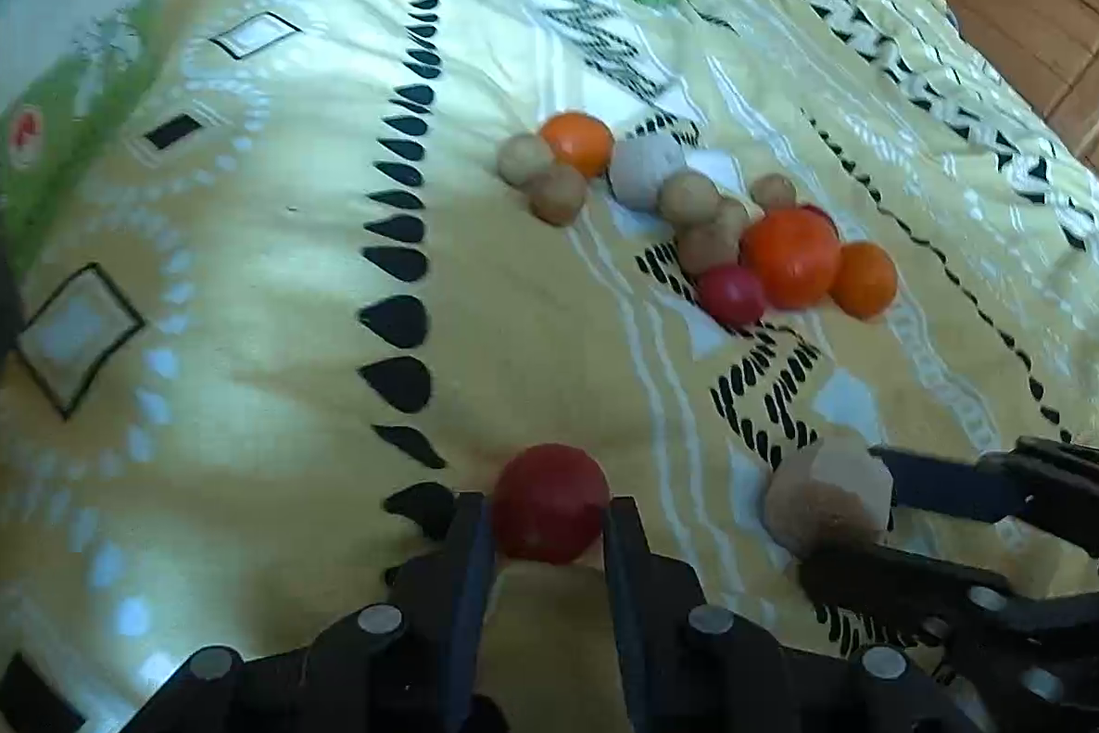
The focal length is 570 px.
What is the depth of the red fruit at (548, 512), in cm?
12.2
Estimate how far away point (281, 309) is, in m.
0.123
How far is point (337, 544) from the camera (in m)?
0.099
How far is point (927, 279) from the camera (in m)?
0.262
